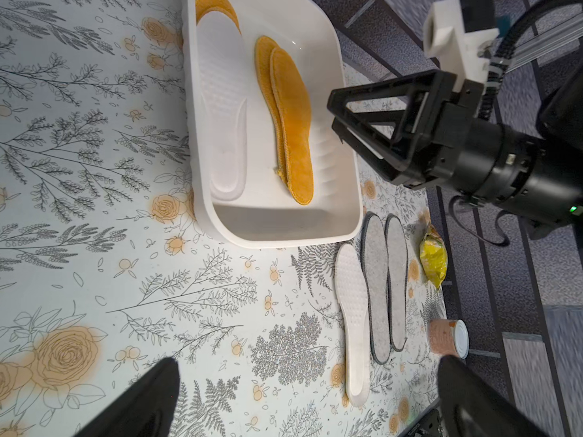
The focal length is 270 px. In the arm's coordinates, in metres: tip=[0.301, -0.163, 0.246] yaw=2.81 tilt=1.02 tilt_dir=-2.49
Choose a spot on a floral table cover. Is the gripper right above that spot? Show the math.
Floral table cover: at (78, 278)
Going straight down, the gripper lands at: (145, 331)
Error right in the picture ≈ -0.059 m
Error up in the picture ≈ 0.043 m
Picture right, in the arm's axes = (cos(yaw), sin(yaw)) = (cos(2.81), sin(2.81)) = (-0.946, 0.326)
Picture up, in the arm's axes = (-sin(yaw), cos(yaw)) = (-0.326, -0.946)
Move = error right × picture right + error up × picture up = -0.059 × (-0.946, 0.326) + 0.043 × (-0.326, -0.946) = (0.042, -0.060) m
Goal = tip + move = (0.301, -0.163) + (0.042, -0.060) = (0.343, -0.223) m
Length of the move = √(0.042² + (-0.060)²) = 0.073 m
Lined up (within 0.02 m)? 0.073 ≥ 0.02, so no
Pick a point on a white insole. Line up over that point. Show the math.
White insole: at (223, 64)
Going straight down, the gripper lands at: (145, 331)
Error right in the picture ≈ 0.025 m
Error up in the picture ≈ 0.284 m
Picture right, in the arm's axes = (cos(yaw), sin(yaw)) = (cos(2.81), sin(2.81)) = (-0.946, 0.326)
Picture up, in the arm's axes = (-sin(yaw), cos(yaw)) = (-0.326, -0.946)
Move = error right × picture right + error up × picture up = 0.025 × (-0.946, 0.326) + 0.284 × (-0.326, -0.946) = (-0.116, -0.261) m
Goal = tip + move = (0.301, -0.163) + (-0.116, -0.261) = (0.185, -0.424) m
Length of the move = √((-0.116)² + (-0.261)²) = 0.286 m
Lined up before moving (within 0.02 m)? 0.286 ≥ 0.02, so no
